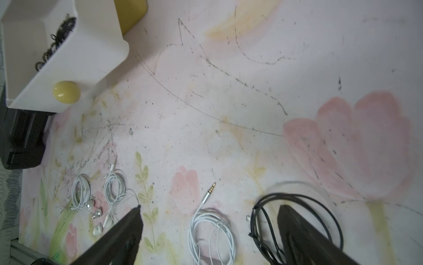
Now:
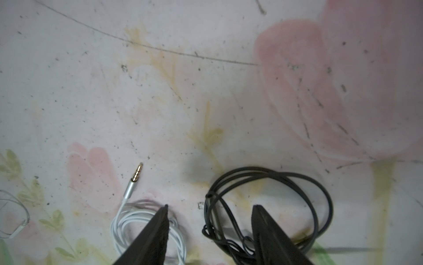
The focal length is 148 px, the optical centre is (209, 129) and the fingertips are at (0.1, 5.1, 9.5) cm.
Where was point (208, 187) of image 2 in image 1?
[254, 204]
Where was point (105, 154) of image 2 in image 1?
[196, 174]
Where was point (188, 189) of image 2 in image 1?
[241, 204]
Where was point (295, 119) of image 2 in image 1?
[308, 167]
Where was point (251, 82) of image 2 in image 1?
[281, 144]
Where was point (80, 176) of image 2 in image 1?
[178, 186]
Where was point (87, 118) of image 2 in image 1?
[192, 153]
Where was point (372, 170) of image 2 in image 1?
[367, 207]
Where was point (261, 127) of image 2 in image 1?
[288, 169]
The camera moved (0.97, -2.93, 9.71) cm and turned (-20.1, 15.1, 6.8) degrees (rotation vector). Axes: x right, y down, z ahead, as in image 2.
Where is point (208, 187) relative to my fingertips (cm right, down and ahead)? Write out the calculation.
Same point in image 1: (254, 204)
Lens distortion: small
With the camera's turn undone = (254, 204) rotated by (20.1, -15.1, -6.8) degrees = (216, 142)
Shift in y = 142 - 187 = -45 px
Pixels from centre = 142 - 129 = 13 px
Depth = (focal length · move down - pixels from centre · move ahead) / shift = (148 · (-2.93) - 13 · 9.71) / (-45) = (-433.64 - 126.23) / (-45) = -559.87 / (-45) = 12.4 cm
Right of the camera ≈ -0.1 cm
Down from the camera ≈ 4.5 cm
From the fingertips = (right, down, depth) - fingertips = (-0.1, 4.5, 12.4) - (0.1, 5.1, 9.5) = (-0.2, -0.6, 2.9) cm
Is that point where the fingertips would close? no
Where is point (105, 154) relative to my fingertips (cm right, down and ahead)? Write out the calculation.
Same point in image 1: (196, 174)
Lens distortion: small
With the camera's turn undone = (196, 174) rotated by (20.1, -15.1, -6.8) degrees = (159, 125)
Shift in x = 159 - 105 = 54 px
Pixels from centre = 159 - 209 = -50 px
Depth = (focal length · move right - pixels from centre · move ahead) / shift = (148 · 0.97 - (-50) · 9.71) / 54 = (143.56 - (-485.5)) / 54 = 629.06 / 54 = 11.6 cm
Right of the camera = (x - centre x) · depth / focal length = (105 - 209) · 11.6 / 148 = -8.2 cm
Down from the camera = (y - centre y) · depth / focal length = (154 - 129) · 11.6 / 148 = 2.0 cm
From the fingertips = (right, down, depth) - fingertips = (-8.2, 2.0, 11.6) - (0.1, 5.1, 9.5) = (-8.3, -3.1, 2.1) cm
Is that point where the fingertips would close? no
